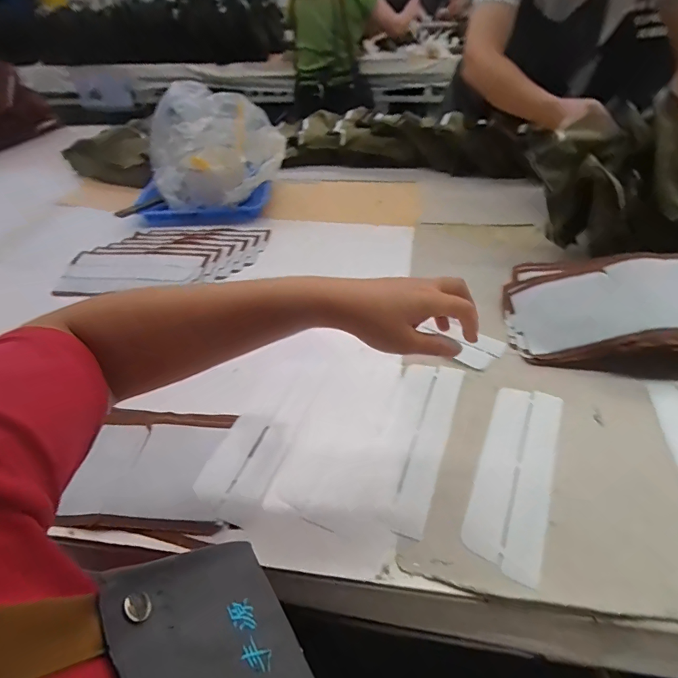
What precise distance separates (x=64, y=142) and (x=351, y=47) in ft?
4.20

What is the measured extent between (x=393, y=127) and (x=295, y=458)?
0.87m

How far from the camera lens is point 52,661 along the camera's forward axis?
16.4 centimetres

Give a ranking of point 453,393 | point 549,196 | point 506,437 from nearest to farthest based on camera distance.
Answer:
point 506,437
point 453,393
point 549,196

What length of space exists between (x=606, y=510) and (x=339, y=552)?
0.848 ft

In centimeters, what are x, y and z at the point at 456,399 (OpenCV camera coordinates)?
(14.3, 7.4, 50.7)

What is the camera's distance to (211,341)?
31.3 cm

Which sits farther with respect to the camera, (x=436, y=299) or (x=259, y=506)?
(x=259, y=506)

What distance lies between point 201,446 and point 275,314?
0.762 ft

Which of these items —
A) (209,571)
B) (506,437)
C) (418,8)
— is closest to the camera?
(209,571)

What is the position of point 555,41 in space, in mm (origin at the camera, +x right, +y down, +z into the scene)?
(488, -671, 942)

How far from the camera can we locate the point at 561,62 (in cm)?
99.3

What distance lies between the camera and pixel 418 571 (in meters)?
0.36

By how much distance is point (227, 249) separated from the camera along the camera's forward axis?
80.1 cm

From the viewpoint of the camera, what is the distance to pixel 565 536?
382 millimetres

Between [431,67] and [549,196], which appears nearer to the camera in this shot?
[549,196]

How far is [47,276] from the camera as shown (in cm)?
81.1

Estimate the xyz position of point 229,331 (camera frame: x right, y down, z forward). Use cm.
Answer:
(-8.1, -0.6, 31.0)

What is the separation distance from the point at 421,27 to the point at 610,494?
2.43 m

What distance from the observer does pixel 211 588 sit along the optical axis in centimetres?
24.3

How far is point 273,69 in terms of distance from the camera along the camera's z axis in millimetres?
2309

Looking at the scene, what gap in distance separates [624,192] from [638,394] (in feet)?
1.03

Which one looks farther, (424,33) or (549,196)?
(424,33)
